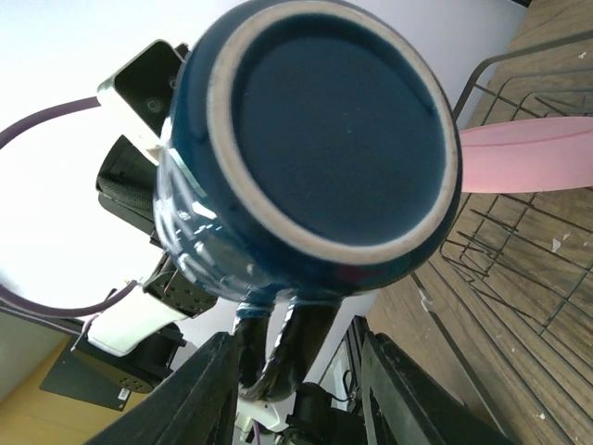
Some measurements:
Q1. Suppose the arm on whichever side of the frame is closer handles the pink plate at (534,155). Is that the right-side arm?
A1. Yes.

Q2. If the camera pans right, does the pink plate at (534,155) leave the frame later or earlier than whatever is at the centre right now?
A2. Later.

